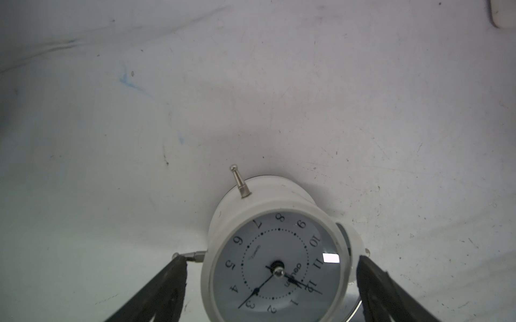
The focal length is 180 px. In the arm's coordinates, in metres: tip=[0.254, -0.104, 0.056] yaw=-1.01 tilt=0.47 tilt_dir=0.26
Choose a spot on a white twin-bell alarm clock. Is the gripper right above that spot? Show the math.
White twin-bell alarm clock: pixel (275, 251)
Spot straight below the gripper: (267, 263)
Error right in the picture ≈ 0.004 m
Error up in the picture ≈ 0.006 m
Picture right, in the arm's axes = (cos(yaw), sin(yaw)) = (cos(-1.01), sin(-1.01)) = (0.532, -0.847)
Picture up, in the arm's axes = (-sin(yaw), cos(yaw)) = (0.847, 0.532)
Move = error right × picture right + error up × picture up = 0.004 × (0.532, -0.847) + 0.006 × (0.847, 0.532) = (0.007, 0.000) m
Goal = tip + move = (0.254, -0.104) + (0.007, 0.000) = (0.261, -0.104) m
Length of the move = √(0.007² + 0.000²) = 0.007 m
Lined up (within 0.02 m)? 0.007 < 0.02, so yes
